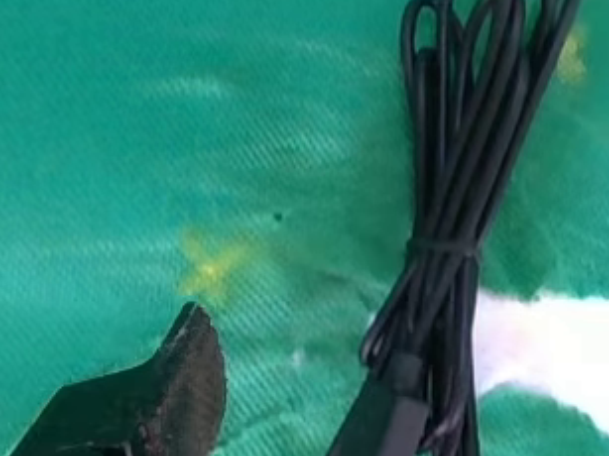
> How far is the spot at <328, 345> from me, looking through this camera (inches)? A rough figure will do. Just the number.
8
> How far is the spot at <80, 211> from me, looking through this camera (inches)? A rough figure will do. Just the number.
7
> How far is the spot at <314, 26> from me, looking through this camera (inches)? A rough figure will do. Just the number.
8
